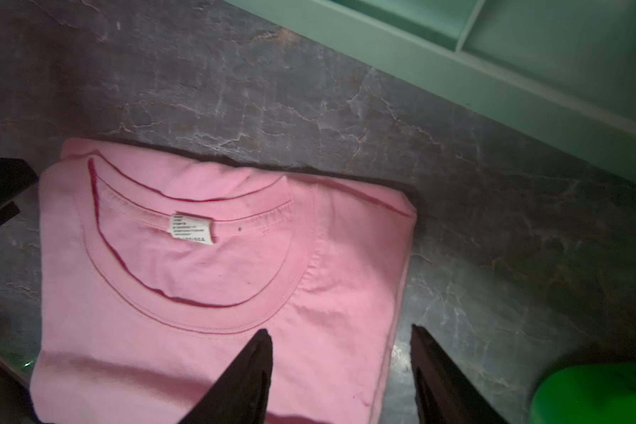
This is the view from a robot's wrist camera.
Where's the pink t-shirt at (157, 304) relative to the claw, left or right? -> left
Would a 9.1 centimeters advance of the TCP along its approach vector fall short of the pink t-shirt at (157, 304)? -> no
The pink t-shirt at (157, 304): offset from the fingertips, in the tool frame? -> 13.9 centimeters left, then 5.7 centimeters down, then 6.9 centimeters forward
